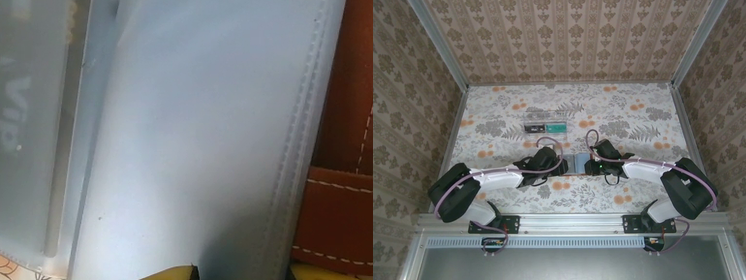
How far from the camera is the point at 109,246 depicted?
10.8cm

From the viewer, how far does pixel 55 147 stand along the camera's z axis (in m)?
0.118

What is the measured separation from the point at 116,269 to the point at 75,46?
63mm

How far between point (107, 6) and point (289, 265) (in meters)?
0.083

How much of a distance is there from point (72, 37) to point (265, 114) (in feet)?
0.208

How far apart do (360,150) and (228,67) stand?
34 millimetres

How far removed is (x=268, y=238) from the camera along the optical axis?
0.265 ft

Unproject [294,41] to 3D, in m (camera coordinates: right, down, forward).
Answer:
(0.022, -0.020, 0.075)

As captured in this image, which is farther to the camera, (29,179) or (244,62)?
(29,179)

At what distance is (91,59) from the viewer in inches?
4.32

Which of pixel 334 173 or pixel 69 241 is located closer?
pixel 334 173

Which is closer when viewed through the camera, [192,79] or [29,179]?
[192,79]

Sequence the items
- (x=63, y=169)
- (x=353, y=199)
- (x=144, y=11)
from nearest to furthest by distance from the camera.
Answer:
(x=353, y=199) < (x=144, y=11) < (x=63, y=169)

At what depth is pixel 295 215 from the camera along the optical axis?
7.8 centimetres

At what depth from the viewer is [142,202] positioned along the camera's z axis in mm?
100

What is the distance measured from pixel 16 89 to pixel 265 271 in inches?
3.67

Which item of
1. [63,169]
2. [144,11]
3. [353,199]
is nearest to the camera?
[353,199]

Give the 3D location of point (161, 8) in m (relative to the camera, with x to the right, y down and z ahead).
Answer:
(-0.006, -0.032, 0.094)

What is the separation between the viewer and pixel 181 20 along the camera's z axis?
0.295ft

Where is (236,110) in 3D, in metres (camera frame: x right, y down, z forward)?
(0.011, -0.007, 0.083)

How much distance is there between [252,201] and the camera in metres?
0.082

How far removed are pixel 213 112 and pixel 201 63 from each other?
12 millimetres

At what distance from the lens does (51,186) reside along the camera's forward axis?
0.392 feet
